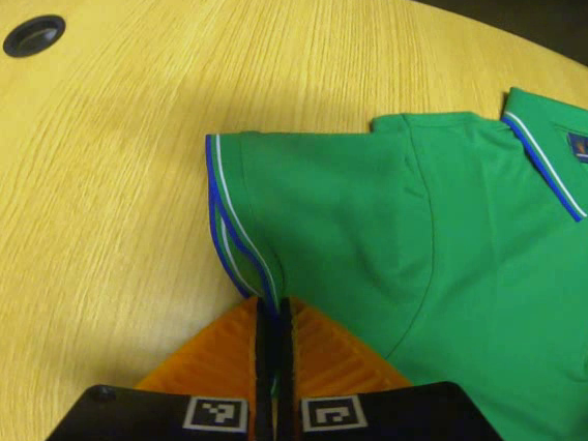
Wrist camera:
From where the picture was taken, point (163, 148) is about 0.163 meters away.
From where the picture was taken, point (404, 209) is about 0.171 meters away.
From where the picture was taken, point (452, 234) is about 0.173 meters away.
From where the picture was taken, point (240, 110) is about 0.173 meters away.
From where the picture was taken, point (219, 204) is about 0.154 meters away.
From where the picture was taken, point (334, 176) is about 0.166 meters away.
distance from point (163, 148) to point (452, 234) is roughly 0.168 meters
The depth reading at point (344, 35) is 0.196 meters.
